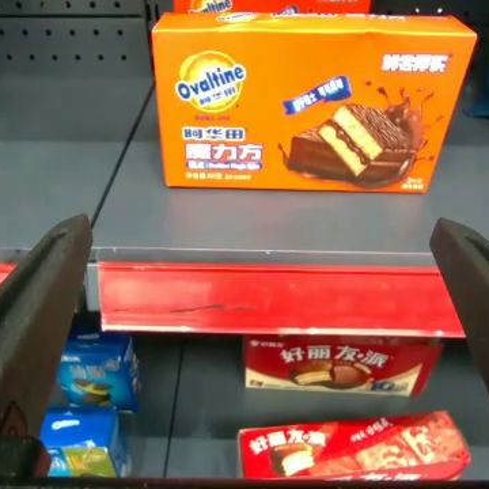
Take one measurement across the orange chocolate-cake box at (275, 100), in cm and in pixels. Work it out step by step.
Actual size ~ 18.1 cm
Edge pixels: (156, 98), (454, 104)
Apparent size = sqrt((454 - 156)**2 + (104 - 98)**2) = 298 px
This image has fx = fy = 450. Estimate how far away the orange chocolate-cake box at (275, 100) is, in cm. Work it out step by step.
Distance from the camera = focal length * actual size / apparent size = 450 * 18.1 / 298 = 27.3 cm
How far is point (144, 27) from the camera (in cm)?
47.4
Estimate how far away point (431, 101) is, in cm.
26.7
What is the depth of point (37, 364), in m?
0.086
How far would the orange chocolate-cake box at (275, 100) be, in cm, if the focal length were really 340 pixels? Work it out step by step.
Distance from the camera = focal length * actual size / apparent size = 340 * 18.1 / 298 = 20.7 cm
